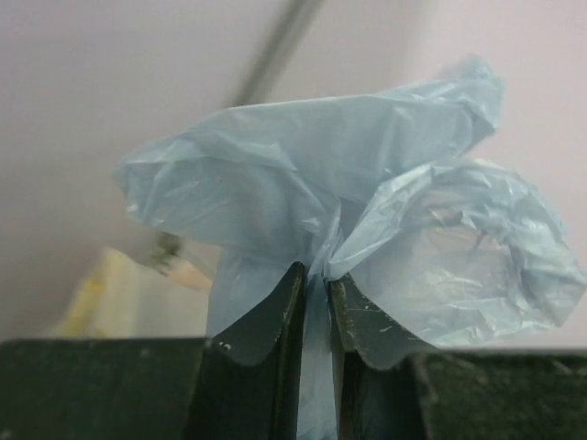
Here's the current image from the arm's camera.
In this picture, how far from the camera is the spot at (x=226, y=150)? It's 0.132 m away.
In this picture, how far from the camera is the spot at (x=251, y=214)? It's 0.139 m away.
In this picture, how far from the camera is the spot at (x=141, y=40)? It's 0.323 m away.
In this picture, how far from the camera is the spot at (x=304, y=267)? It's 0.137 m away.
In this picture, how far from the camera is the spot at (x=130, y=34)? It's 0.309 m away.
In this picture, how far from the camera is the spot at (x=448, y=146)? It's 0.144 m away.
